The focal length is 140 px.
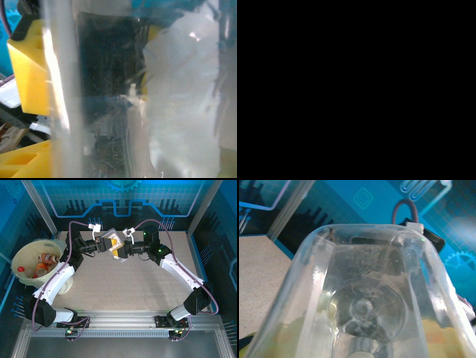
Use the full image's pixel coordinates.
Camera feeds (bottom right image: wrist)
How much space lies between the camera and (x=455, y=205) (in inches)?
23.70

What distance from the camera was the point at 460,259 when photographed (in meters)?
0.66

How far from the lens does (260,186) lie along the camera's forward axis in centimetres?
54.4

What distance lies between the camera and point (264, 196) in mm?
586

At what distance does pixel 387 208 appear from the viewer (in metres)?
0.66

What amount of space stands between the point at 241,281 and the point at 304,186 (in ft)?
1.65

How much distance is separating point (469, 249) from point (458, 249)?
4.6cm

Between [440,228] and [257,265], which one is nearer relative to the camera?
[257,265]

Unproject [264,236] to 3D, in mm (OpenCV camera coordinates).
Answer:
(-484, -168, 738)

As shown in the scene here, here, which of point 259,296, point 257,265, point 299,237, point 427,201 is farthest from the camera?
point 299,237

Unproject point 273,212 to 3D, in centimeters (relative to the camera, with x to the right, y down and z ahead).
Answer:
(-40.9, -27.6, 69.5)

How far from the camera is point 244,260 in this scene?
1.823 feet

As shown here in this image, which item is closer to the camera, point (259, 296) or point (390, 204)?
point (259, 296)

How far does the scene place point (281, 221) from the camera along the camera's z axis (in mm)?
759

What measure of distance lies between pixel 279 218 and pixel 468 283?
997mm

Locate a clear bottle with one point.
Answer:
(365, 302)

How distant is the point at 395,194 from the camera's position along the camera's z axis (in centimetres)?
63.5

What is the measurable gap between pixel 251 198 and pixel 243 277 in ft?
1.01
